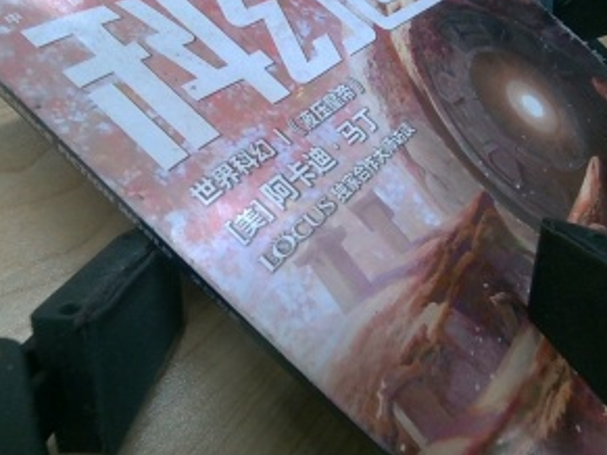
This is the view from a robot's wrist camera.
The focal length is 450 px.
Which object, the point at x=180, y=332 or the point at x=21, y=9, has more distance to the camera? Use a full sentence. Given the point at x=180, y=332 and the point at x=21, y=9, the farther one from the lens is the point at x=180, y=332.
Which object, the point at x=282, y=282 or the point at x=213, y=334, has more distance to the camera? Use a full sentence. Given the point at x=282, y=282 and the point at x=213, y=334, the farther one from the lens is the point at x=213, y=334.
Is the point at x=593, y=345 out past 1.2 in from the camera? Yes.
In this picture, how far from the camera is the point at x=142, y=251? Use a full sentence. The point at x=142, y=251 appears at a camera distance of 3.0 in.
